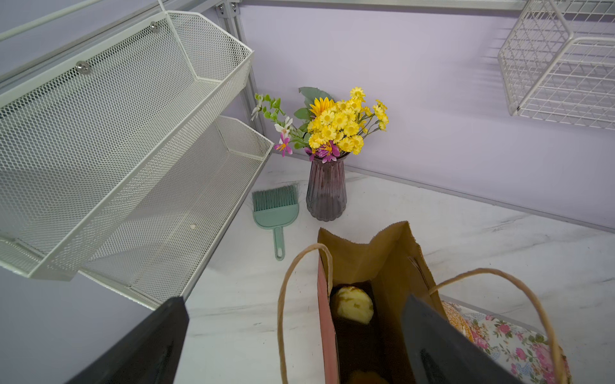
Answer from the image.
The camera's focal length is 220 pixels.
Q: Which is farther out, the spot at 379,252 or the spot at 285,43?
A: The spot at 285,43.
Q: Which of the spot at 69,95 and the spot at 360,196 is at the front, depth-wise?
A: The spot at 69,95.
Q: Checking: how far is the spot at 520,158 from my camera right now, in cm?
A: 46.1 cm.
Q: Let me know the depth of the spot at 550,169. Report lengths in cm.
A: 45.3 cm.
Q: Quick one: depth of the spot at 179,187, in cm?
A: 42.2 cm.
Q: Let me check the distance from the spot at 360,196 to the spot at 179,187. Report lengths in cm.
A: 43.3 cm.
